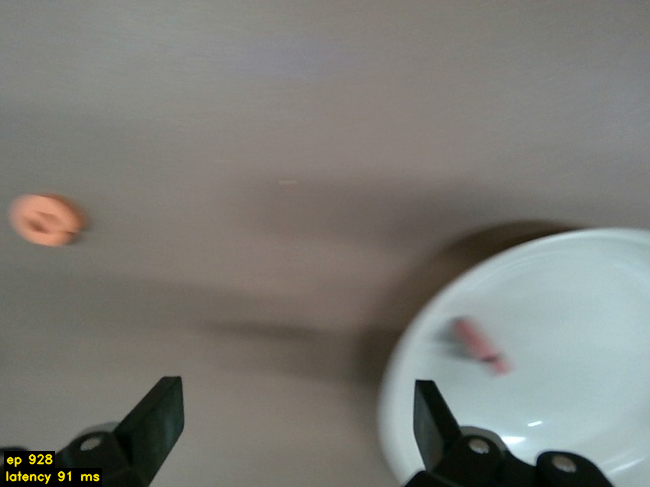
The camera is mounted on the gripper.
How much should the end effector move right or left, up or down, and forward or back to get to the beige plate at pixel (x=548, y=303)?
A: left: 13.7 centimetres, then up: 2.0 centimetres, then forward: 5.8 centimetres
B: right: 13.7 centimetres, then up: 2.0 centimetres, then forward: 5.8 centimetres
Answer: B
